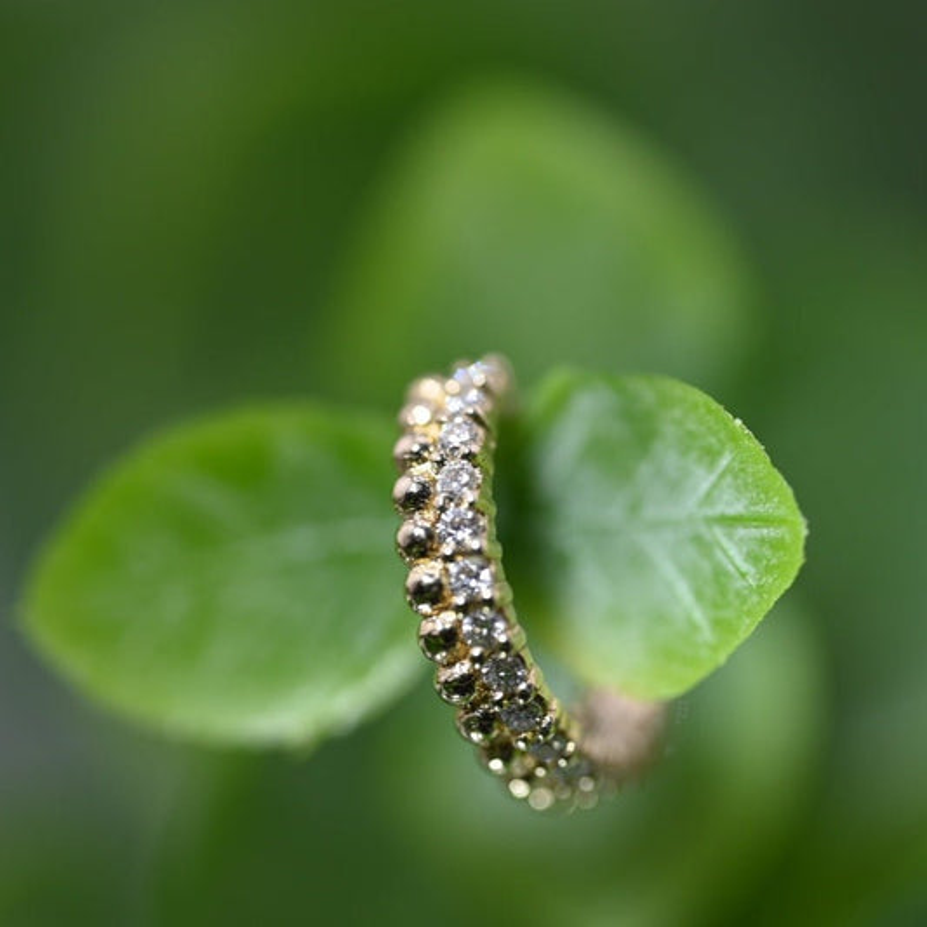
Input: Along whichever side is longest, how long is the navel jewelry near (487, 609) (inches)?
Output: 0.4 in
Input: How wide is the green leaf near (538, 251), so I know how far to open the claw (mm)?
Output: 12 mm
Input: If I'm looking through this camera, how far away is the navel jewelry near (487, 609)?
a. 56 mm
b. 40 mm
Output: a
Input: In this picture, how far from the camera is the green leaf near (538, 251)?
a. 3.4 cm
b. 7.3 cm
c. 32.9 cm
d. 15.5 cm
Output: b
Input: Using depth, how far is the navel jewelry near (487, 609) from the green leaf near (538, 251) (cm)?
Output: 2.0 cm
